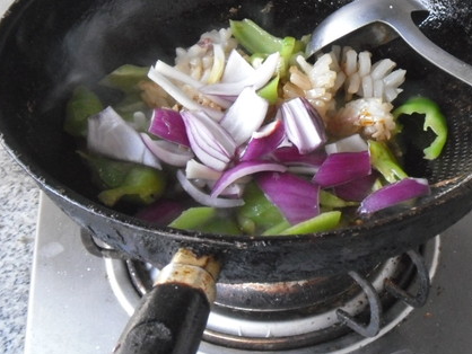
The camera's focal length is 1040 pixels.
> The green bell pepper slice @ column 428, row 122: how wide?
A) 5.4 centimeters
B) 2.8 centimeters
B
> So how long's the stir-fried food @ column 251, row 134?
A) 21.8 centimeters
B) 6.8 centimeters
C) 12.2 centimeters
A
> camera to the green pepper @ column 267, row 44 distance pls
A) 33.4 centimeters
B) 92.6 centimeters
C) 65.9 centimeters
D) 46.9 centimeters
C
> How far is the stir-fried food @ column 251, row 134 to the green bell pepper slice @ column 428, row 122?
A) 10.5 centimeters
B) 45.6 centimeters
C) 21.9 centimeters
A
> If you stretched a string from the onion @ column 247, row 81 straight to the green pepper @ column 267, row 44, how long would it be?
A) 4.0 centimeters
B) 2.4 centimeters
A
